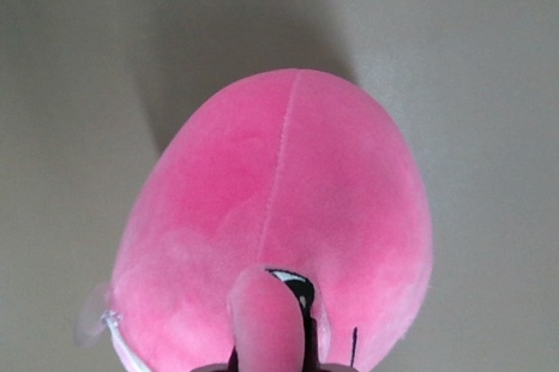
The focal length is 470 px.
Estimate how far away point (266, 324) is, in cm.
12.6
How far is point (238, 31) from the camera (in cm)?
35.6
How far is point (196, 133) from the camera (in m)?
0.201
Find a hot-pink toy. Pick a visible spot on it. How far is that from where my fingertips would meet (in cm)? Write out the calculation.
Where the fingertips would meet: pixel (279, 343), depth ≈ 16.4 cm
Hot-pink toy: pixel (289, 173), depth ≈ 17.8 cm
Forward = object depth − fingertip depth = 17.8 − 16.4 = 1.4 cm
Right of the fingertips ≈ 0.3 cm
Down from the fingertips ≈ -6.0 cm
Total distance = √(forward² + right² + down²) = √(1.4² + 0.3² + (-6.0)²) = 6.2 cm
